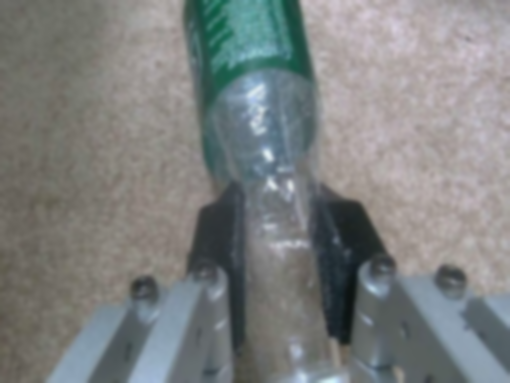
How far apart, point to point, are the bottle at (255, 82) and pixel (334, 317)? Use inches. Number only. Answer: 2.7
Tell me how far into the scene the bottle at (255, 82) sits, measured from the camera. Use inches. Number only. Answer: 4.5
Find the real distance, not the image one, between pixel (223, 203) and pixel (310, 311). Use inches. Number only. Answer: 1.5
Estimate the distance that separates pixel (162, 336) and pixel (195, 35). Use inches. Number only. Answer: 3.8
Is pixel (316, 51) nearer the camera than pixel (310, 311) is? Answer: Nope.
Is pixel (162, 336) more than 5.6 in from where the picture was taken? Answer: Nope.
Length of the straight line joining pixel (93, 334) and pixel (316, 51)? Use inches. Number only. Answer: 8.5
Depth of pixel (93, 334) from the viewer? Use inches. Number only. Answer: 2.7
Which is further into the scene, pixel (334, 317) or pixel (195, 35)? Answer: pixel (195, 35)
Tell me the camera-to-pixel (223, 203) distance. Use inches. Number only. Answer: 4.2
